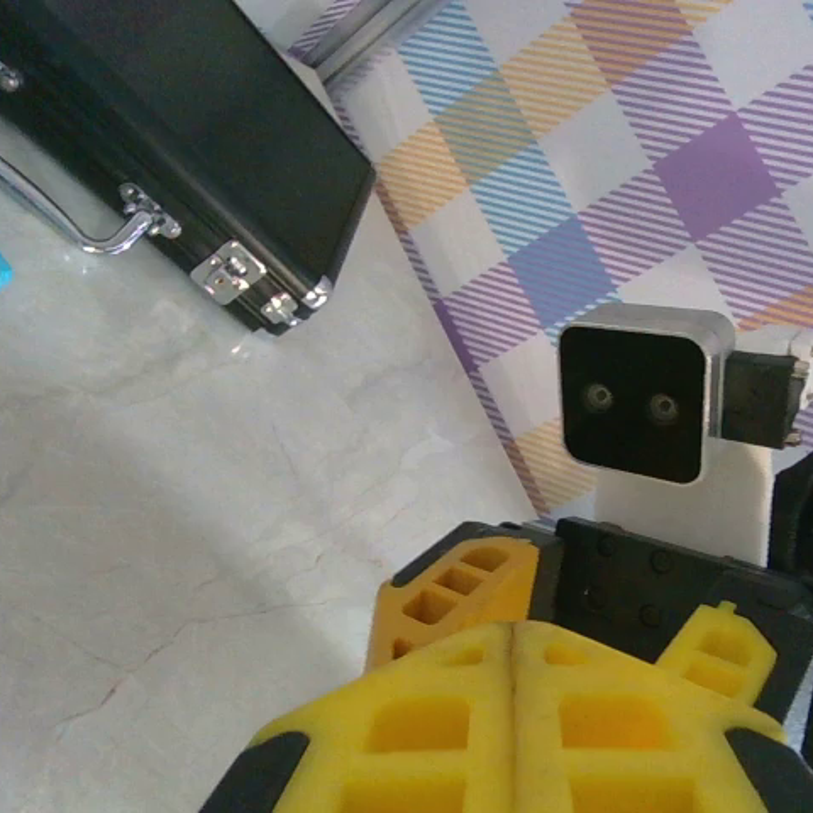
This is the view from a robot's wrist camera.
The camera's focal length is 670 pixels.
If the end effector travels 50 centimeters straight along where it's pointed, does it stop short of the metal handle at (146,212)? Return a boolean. False
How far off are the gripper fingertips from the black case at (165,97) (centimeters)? Measured from the fingertips, the black case at (165,97) is 37.8 centimeters away.
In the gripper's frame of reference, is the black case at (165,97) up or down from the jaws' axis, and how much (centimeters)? The TCP, moving up or down in the gripper frame to center on the black case at (165,97), needs to go 6.8 centimeters up.
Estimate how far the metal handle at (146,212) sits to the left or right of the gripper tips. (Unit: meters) The side offset from the fingertips to the metal handle at (146,212) works out to 0.195 meters left.
